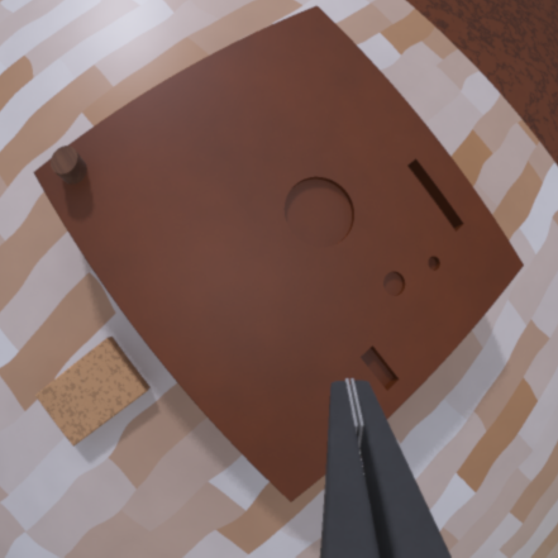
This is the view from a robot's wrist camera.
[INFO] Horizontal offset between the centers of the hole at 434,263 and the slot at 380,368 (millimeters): 58
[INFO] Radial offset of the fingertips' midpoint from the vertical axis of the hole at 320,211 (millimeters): 67
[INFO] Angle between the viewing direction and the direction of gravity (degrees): 11
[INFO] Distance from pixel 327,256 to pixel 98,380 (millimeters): 139
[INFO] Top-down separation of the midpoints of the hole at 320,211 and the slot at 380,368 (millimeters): 78
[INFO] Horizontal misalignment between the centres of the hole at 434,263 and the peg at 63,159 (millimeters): 177
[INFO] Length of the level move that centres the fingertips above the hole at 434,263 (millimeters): 84
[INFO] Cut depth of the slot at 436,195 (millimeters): 9
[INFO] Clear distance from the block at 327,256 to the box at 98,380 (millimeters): 25
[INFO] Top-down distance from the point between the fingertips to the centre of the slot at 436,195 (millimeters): 110
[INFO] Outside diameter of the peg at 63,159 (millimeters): 13
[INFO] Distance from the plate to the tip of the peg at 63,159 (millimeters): 14
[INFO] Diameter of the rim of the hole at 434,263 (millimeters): 7
